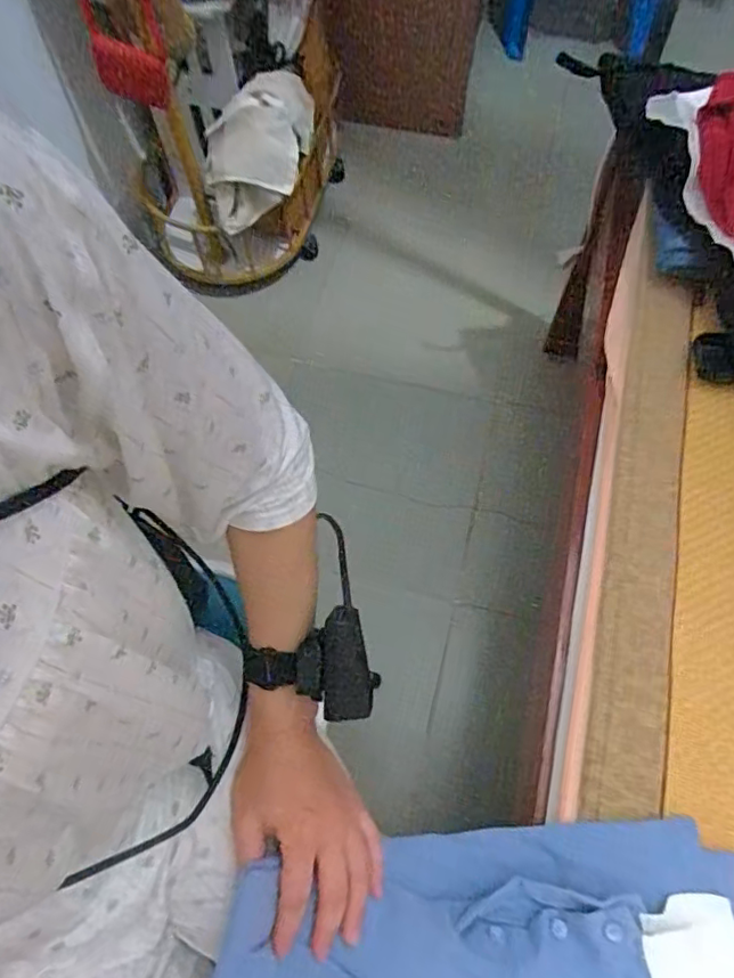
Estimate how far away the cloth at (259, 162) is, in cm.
109.9
